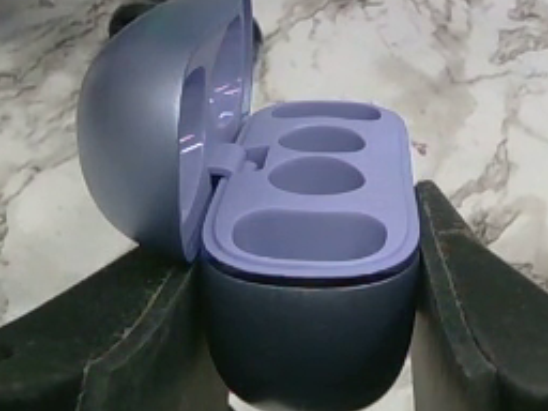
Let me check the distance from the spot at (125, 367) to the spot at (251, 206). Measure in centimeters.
4.0 centimeters
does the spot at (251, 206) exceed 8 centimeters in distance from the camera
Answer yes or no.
Yes
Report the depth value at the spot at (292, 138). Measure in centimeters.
13.2 centimeters
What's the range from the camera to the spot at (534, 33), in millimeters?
453 millimeters
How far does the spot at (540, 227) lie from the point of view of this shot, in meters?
0.380 meters
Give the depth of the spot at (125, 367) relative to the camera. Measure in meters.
0.072 meters
